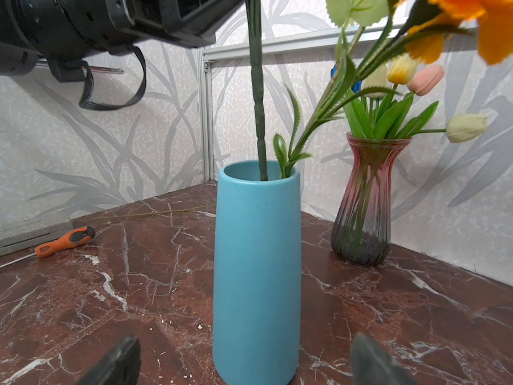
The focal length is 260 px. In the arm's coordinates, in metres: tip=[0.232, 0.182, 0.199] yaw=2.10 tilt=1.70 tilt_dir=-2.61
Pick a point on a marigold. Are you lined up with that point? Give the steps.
Marigold: pixel (472, 4)
Spot straight below the gripper: below the picture
Gap right in the picture ≈ 0.082 m
Gap up in the picture ≈ 0.033 m
Picture right, in the arm's axes = (cos(yaw), sin(yaw)) = (cos(2.10), sin(2.10)) = (-0.505, 0.863)
Picture up, in the arm's axes = (-sin(yaw), cos(yaw)) = (-0.863, -0.505)
Move = gap right * picture right + gap up * picture up = 0.082 * (-0.505, 0.863) + 0.033 * (-0.863, -0.505) = (-0.070, 0.054) m
Target = tip + move = (0.232, 0.182) + (-0.070, 0.054) = (0.162, 0.236) m
Length of the move = sqrt((-0.070)^2 + 0.054^2) = 0.088 m
Lined up (within 0.02 m)? 0.088 >= 0.02, so no
